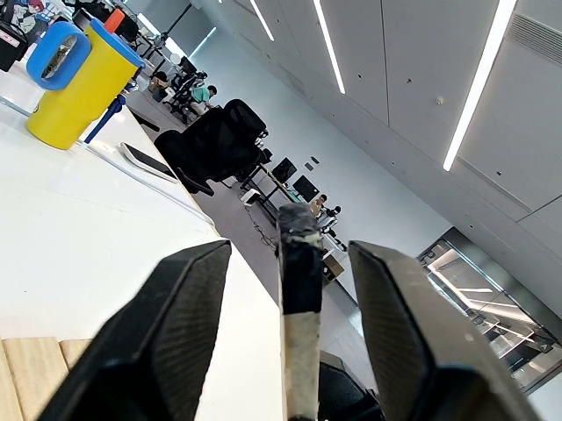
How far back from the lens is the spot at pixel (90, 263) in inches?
Somewhere near 13 inches.
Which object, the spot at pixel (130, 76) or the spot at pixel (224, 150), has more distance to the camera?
The spot at pixel (224, 150) is farther.
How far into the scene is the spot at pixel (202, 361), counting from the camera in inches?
3 inches, roughly.
